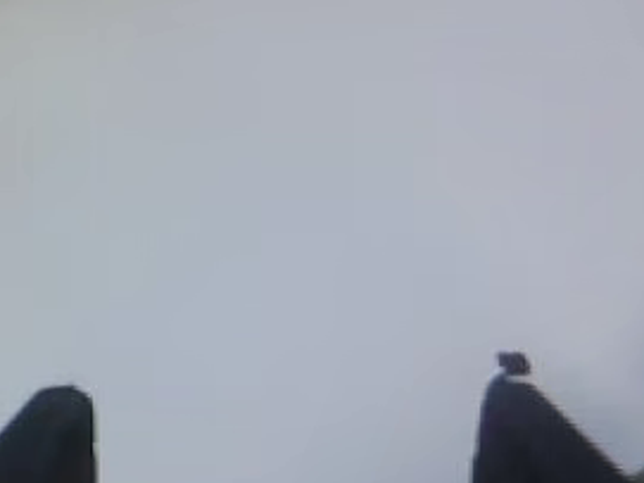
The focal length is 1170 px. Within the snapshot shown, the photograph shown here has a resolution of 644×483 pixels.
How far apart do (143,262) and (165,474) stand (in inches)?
3.17

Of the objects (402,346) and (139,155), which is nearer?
(402,346)

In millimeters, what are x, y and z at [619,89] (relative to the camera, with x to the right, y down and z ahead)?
(118, -61, 470)

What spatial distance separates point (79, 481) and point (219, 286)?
1.004 ft

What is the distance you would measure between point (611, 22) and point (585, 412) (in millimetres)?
183

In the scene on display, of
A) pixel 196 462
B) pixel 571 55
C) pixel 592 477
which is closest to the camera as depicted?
pixel 592 477

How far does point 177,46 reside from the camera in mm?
482

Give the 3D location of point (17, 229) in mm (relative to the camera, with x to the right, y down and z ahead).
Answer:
(-112, -4, 427)

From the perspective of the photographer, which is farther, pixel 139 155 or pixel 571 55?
pixel 571 55

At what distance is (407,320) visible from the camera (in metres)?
0.407

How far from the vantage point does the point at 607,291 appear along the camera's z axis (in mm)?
415

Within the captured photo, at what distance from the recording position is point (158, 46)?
482 mm

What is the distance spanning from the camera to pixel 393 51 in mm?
481

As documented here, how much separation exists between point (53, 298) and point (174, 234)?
4.9 centimetres

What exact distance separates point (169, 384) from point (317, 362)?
50mm

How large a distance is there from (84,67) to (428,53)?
0.143 m

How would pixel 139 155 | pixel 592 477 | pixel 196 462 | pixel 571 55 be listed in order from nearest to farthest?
pixel 592 477, pixel 196 462, pixel 139 155, pixel 571 55

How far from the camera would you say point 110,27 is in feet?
1.604

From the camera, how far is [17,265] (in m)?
0.418

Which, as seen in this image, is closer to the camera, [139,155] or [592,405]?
[592,405]

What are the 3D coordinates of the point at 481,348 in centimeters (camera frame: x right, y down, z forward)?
(5.4, 3.6, 40.2)

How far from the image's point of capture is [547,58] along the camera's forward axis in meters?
0.480

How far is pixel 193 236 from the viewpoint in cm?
42.5
